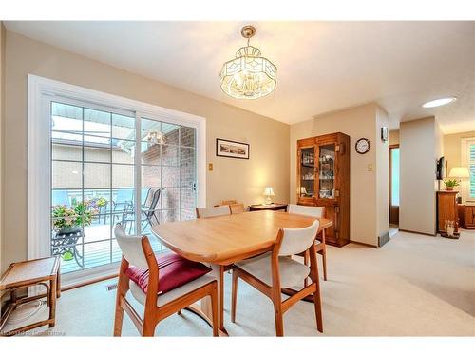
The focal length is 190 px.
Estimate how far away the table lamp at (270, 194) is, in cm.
370.7
